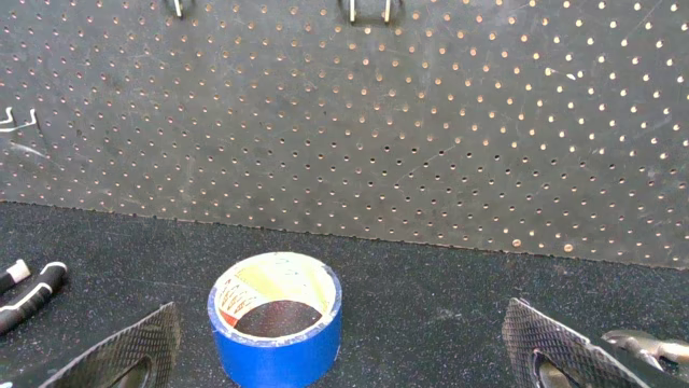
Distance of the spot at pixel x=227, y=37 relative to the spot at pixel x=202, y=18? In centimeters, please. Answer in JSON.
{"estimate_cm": 2.7}

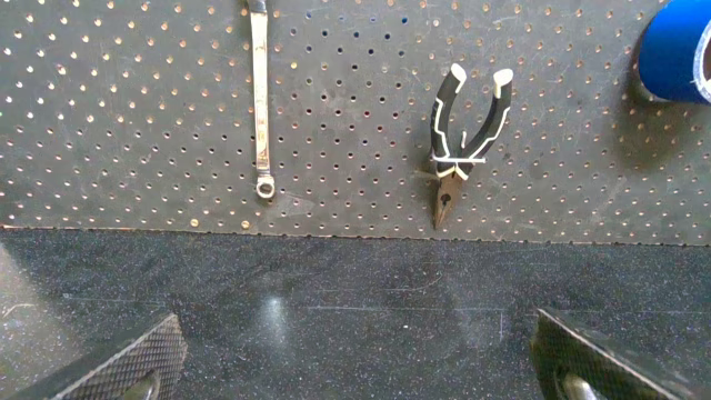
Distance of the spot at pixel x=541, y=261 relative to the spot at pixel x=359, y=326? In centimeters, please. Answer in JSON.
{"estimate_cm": 21.1}

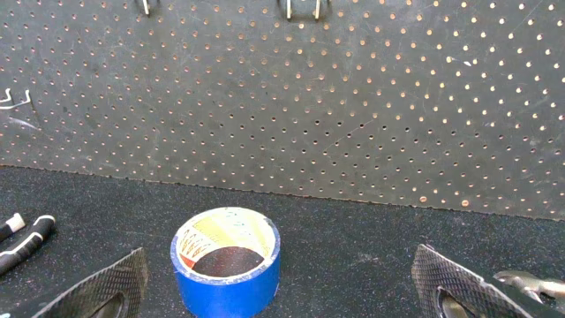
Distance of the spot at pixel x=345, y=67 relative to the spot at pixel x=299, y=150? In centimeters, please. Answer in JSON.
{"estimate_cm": 10.9}

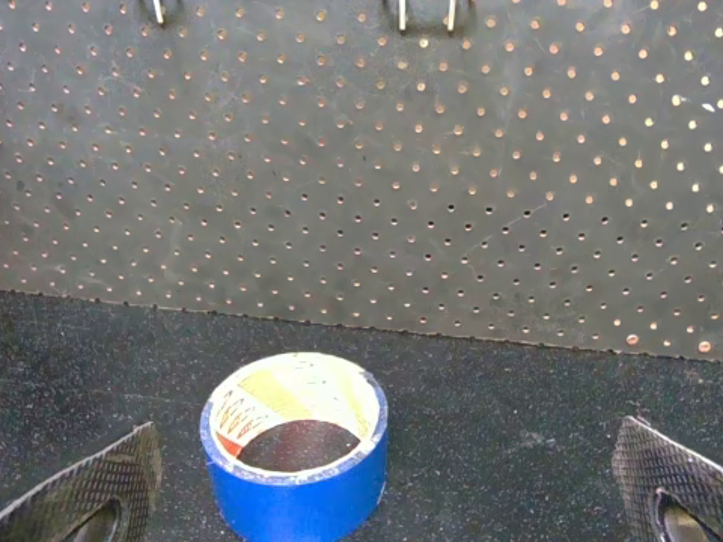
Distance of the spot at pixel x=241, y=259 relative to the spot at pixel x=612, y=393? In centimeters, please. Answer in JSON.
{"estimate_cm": 28.1}

